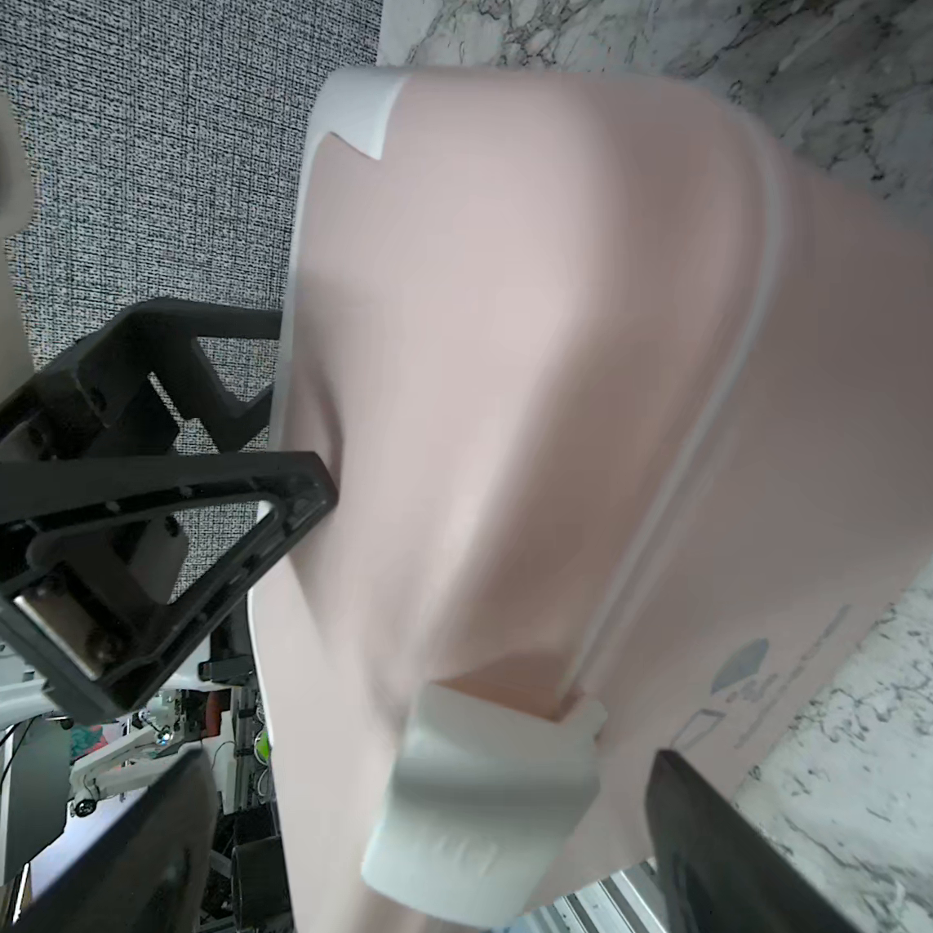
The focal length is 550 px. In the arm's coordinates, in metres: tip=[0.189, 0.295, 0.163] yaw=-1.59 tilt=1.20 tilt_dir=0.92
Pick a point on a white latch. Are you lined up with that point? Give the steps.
White latch: at (482, 806)
Spot straight below the gripper: (444, 786)
Gap right in the image ≈ 0.007 m
Gap up in the image ≈ -0.001 m
Image right, in the arm's axes = (cos(yaw), sin(yaw)) = (cos(-1.59), sin(-1.59)) = (-0.019, -1.000)
Image up, in the arm's axes = (-sin(yaw), cos(yaw)) = (1.000, -0.019)
Move = gap right × image right + gap up × image up = 0.007 × (-0.019, -1.000) + (-0.001) × (1.000, -0.019) = (-0.001, -0.007) m
Target = tip + move = (0.189, 0.295) + (-0.001, -0.007) = (0.188, 0.288) m
Distance to move = √((-0.001)² + (-0.007)²) = 0.007 m
Lined up (within 0.02 m)? 0.007 < 0.02, so yes
